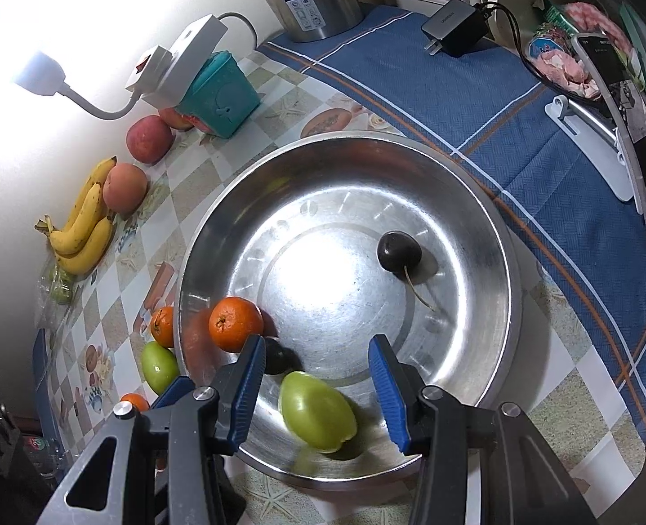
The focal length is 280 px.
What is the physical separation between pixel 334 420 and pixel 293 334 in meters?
0.072

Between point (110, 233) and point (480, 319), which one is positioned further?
point (110, 233)

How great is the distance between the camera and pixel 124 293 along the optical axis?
27.7cm

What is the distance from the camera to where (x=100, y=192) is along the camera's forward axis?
0.991ft

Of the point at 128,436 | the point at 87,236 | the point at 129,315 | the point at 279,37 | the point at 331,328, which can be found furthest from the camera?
the point at 279,37

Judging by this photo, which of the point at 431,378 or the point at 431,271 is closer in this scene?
the point at 431,378

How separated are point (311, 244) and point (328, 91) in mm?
172

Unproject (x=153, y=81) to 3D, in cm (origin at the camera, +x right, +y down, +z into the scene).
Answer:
(-15.2, -16.8, 17.6)

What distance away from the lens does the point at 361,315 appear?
0.173 metres

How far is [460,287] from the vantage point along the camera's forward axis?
0.152 metres

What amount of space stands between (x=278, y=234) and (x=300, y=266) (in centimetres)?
3.4

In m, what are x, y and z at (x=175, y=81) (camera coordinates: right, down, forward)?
(-0.136, -0.172, 0.191)

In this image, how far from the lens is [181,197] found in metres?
0.280

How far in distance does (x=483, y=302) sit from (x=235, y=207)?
0.189 m

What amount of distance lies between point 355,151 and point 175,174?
0.809 feet

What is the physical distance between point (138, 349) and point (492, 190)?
1.183 ft

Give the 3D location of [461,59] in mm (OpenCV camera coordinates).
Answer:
(149, -218, 207)

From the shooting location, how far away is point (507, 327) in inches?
4.35

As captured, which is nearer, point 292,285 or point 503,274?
point 503,274

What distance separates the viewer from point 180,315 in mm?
189

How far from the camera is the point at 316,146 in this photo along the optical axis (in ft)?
0.621

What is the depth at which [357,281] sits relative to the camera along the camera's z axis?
0.181m

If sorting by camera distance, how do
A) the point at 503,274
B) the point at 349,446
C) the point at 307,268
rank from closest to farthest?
the point at 503,274
the point at 349,446
the point at 307,268
